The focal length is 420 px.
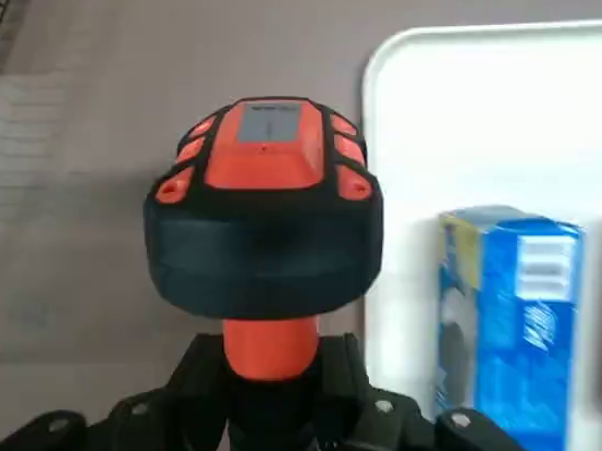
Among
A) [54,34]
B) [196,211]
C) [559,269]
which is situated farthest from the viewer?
[54,34]

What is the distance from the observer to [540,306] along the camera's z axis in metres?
0.215

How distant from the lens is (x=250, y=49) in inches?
10.26

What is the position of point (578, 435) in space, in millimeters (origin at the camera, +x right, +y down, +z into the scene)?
(188, 142, 283)

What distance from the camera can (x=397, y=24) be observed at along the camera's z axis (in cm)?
25.2

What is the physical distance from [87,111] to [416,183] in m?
0.218

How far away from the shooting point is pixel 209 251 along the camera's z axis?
86mm

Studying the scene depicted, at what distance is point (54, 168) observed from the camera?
0.282 meters

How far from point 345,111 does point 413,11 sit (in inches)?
2.79

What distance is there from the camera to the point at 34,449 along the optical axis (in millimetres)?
84

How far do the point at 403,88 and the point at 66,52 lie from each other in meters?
0.216

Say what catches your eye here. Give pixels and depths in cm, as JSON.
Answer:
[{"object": "Oreo packet", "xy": [506, 327], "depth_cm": 21.8}, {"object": "barcode scanner", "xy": [266, 229], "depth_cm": 8.4}]

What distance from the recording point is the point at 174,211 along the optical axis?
0.087 meters

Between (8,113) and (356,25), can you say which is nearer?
(356,25)

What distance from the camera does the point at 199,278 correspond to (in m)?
0.087

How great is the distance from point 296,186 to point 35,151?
0.857ft

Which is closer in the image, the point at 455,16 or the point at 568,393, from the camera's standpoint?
the point at 568,393

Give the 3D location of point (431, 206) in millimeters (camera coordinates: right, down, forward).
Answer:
(83, -12, 267)
